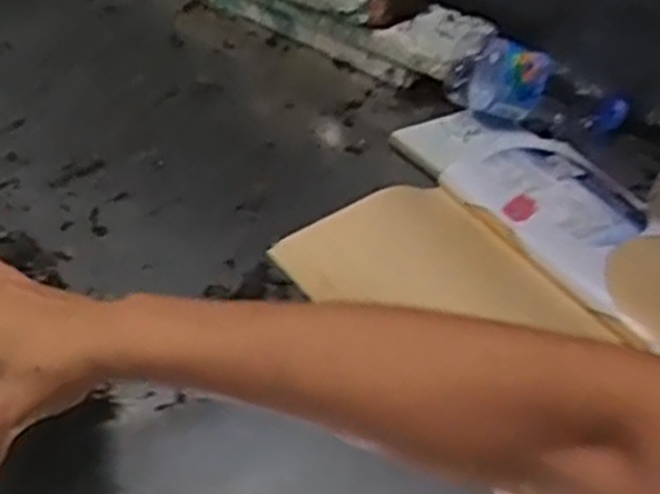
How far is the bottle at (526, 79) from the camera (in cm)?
88.7
